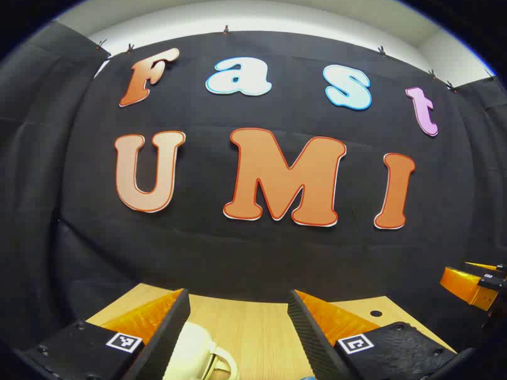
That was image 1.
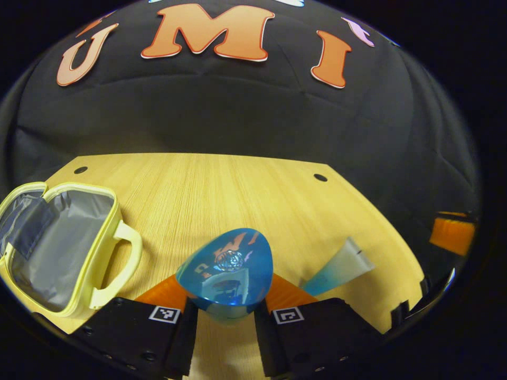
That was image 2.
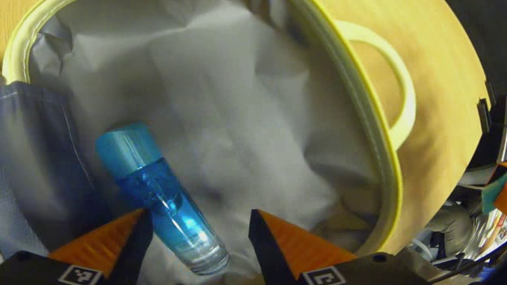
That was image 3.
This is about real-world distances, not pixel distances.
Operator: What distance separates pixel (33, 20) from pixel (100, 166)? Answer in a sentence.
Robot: distance from pixel (33, 20) to pixel (100, 166) is roughly 14.5 cm
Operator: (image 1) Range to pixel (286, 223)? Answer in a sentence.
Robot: The camera is separated from pixel (286, 223) by 64.5 cm.
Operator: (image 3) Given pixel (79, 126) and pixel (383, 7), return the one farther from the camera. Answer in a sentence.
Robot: Measured from the camera, the farther of pixel (79, 126) and pixel (383, 7) is pixel (383, 7).
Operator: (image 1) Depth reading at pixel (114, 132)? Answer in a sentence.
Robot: The distance between the lens and pixel (114, 132) is 63.2 cm.
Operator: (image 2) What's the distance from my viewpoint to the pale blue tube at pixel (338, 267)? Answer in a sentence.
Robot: The camera is separated from the pale blue tube at pixel (338, 267) by 16.7 cm.
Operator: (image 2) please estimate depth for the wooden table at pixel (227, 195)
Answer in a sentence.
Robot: The camera is separated from the wooden table at pixel (227, 195) by 40.3 cm.
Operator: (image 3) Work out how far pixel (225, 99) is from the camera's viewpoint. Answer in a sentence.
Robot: The distance from the camera to pixel (225, 99) is 20.1 cm.
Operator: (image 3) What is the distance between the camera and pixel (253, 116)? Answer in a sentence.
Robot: The camera is separated from pixel (253, 116) by 20.9 cm.
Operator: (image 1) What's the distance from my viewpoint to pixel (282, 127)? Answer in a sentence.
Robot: The depth of pixel (282, 127) is 60.6 cm.
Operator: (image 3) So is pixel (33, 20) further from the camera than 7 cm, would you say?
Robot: yes
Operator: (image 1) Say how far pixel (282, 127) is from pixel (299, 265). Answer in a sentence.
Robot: The actual distance between pixel (282, 127) and pixel (299, 265) is close to 53.3 cm.
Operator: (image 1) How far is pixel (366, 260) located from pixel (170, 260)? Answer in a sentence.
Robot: The distance of pixel (366, 260) from pixel (170, 260) is about 76.2 cm.
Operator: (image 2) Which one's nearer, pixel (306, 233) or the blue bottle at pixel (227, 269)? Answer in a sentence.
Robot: Looking at pixel (306, 233) and the blue bottle at pixel (227, 269), what sits nearer the lens is the blue bottle at pixel (227, 269).
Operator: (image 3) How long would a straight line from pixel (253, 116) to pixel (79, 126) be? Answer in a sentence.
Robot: The vector from pixel (253, 116) to pixel (79, 126) has a length of 15.0 cm.
